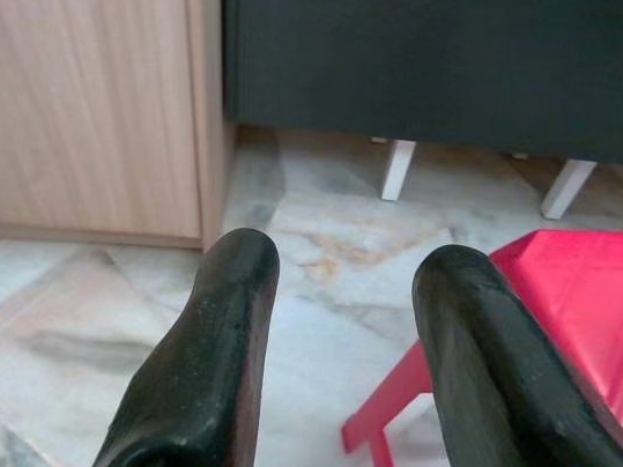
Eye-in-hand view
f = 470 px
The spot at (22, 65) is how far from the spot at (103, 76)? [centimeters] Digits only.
9.8

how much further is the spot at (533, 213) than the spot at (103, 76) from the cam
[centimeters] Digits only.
54.2

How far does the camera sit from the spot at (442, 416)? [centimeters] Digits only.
9.1

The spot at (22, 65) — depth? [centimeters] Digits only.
59.5

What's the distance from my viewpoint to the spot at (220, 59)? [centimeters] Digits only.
74.1

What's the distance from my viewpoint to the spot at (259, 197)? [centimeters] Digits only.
106.1

